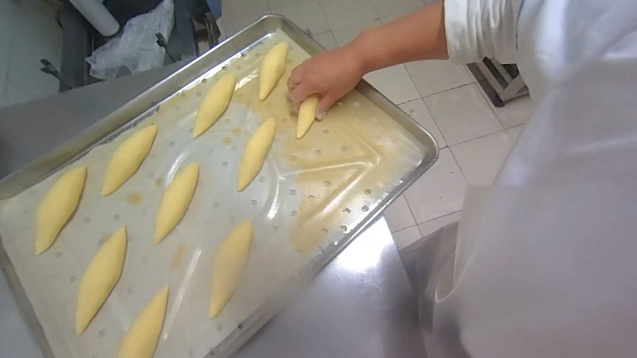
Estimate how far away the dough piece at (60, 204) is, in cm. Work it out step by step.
Opposite edges: (86, 168), (34, 244)
True size ≈ 13.3 cm
Size in the image = √((86 − 34)² + (244 − 168)²) = 92 px
Focal length ≈ 270 px
Depth = focal length × true size ÷ size in the image = 270 × 13.3 ÷ 92 = 39.0 cm
